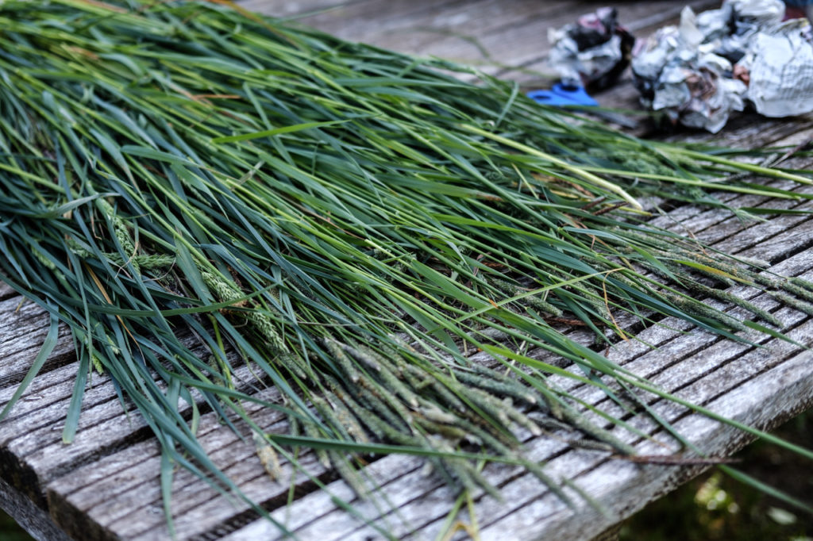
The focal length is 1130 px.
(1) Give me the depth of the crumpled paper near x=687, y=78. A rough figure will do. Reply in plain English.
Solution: Measured from the camera, the crumpled paper near x=687, y=78 is 1132mm away.
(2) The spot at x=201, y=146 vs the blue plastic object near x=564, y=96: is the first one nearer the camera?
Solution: Yes
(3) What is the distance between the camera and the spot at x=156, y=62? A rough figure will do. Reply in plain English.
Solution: The spot at x=156, y=62 has a depth from the camera of 1127mm.
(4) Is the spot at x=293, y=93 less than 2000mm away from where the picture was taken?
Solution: Yes
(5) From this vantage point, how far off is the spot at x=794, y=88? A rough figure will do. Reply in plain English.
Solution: Looking through the camera, the spot at x=794, y=88 is about 1114mm away.
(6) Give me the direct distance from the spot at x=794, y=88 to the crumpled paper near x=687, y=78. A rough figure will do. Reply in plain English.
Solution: The crumpled paper near x=687, y=78 lies at a distance from the spot at x=794, y=88 of about 103mm.
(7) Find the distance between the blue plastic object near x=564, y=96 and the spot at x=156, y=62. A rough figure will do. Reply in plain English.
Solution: The distance of the blue plastic object near x=564, y=96 from the spot at x=156, y=62 is about 435mm.
